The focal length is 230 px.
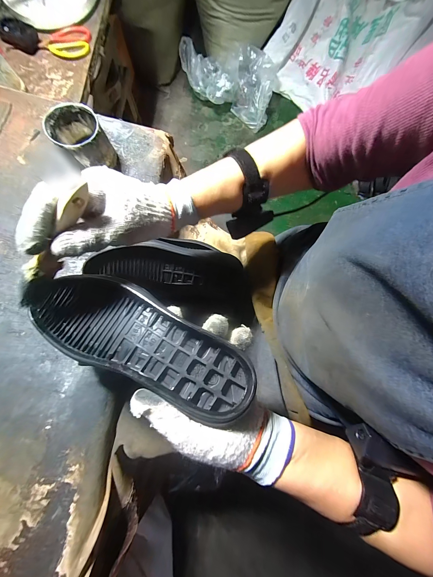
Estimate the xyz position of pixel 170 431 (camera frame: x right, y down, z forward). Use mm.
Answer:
(-42, 130, 208)

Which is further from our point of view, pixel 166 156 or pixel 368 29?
pixel 368 29

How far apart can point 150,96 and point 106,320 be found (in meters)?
1.290

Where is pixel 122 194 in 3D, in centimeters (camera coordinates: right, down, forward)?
(-9.3, -9.3, 22.5)

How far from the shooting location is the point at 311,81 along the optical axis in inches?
43.42

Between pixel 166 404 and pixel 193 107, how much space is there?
55.08 inches

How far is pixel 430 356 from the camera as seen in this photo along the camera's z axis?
0.551 ft

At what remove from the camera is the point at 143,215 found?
0.777 ft

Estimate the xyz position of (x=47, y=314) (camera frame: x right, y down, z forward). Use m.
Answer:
(-0.207, 0.032, 0.280)

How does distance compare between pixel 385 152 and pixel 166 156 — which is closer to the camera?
pixel 385 152

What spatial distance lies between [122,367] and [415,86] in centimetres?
35.5

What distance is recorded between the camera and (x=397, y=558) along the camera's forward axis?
22.5cm

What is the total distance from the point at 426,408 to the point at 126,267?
0.407m

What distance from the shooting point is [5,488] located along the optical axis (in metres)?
0.367

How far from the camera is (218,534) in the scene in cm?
88.8

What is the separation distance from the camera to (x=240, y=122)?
3.668 ft

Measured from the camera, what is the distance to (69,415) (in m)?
0.385

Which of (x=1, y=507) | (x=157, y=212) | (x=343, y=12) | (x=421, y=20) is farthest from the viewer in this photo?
(x=343, y=12)

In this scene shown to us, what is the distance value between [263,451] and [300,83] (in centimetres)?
149.5

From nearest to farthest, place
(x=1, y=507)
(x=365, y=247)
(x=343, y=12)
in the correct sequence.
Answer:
(x=365, y=247)
(x=1, y=507)
(x=343, y=12)

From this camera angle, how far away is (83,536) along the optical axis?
35.8 cm

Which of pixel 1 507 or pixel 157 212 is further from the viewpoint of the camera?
pixel 1 507

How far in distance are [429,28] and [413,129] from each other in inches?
53.02
